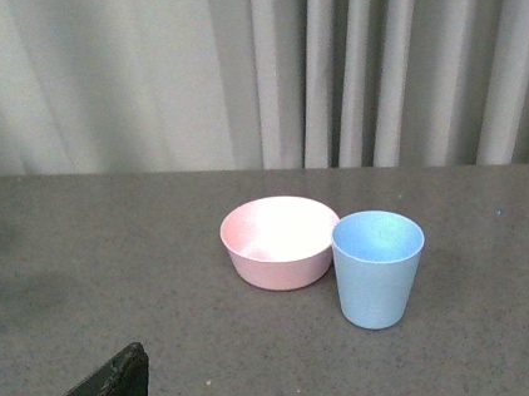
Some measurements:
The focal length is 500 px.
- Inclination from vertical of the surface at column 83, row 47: 5 deg
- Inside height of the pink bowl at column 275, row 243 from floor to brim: 4.1cm
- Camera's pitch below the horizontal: 28 deg
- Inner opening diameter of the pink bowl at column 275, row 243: 11.3cm
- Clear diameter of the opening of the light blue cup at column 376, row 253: 7.2cm
